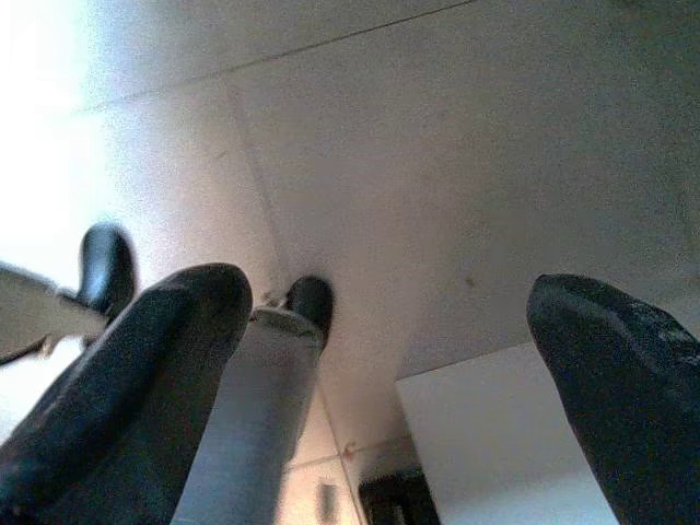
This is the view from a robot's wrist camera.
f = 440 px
> I'm trying to tell which is farther from the camera, the point at (60,207) or the point at (216,362).
The point at (60,207)
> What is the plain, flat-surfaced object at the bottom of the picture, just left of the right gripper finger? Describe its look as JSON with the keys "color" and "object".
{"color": "white", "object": "flat panel or box-like surface with straight edges"}
> distance camera the tiled floor seen at (438,164)
Measure in cm. No need to be exact. Spell it out.
Sixty-five centimetres
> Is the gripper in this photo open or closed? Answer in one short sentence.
The gripper is open.
> Checking: how far is the point at (39,98) from my camera right now (cm)? No need to be exact. Spell it out.
Sixty-two centimetres
> Compute the depth of the point at (585,291) in camera coordinates. Measure in cm. No need to be exact. Spell it out.
Eight centimetres
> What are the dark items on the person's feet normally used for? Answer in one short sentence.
They are shoes, worn to cover and protect the feet.
